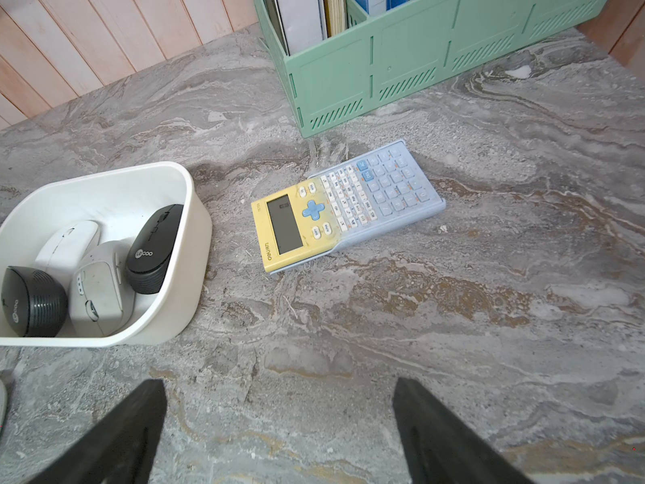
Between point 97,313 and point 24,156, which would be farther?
point 24,156

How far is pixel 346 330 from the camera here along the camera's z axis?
0.226 metres

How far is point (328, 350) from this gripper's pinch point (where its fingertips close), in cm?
13.1

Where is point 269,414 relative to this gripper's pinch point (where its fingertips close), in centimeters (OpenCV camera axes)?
(-2.8, 7.4, 11.1)

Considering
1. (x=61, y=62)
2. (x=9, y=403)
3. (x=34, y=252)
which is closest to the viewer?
(x=9, y=403)

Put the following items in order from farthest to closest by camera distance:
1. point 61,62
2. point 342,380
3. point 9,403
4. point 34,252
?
point 61,62 > point 34,252 > point 9,403 > point 342,380

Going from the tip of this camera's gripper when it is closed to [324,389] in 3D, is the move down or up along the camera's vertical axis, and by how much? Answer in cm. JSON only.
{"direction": "down", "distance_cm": 5.5}

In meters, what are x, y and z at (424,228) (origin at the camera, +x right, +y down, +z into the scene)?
(0.087, -0.011, 0.255)

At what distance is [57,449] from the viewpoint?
0.209 meters

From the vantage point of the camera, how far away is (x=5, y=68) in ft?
1.392

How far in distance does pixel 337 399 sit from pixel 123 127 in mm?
503

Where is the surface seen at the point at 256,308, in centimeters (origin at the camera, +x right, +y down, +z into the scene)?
(-6.2, 5.7, 24.3)

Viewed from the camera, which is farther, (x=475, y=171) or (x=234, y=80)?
(x=234, y=80)

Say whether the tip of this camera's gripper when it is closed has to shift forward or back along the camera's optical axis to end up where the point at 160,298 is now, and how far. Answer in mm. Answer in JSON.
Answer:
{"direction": "forward", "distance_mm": 90}

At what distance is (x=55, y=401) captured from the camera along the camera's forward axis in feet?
0.747

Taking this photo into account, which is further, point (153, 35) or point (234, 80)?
point (153, 35)

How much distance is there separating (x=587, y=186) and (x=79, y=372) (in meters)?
0.481

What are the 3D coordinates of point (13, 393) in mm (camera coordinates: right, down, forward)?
(-322, 148, 236)

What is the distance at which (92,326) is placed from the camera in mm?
225

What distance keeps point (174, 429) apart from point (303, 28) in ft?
1.232

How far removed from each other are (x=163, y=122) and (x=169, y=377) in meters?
0.360

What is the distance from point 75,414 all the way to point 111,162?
326mm

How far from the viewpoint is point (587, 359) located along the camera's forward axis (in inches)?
7.93

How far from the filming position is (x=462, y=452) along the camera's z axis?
0.068m

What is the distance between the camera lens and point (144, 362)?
233mm

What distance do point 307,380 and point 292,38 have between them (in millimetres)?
314

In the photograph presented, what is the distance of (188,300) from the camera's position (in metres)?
0.224
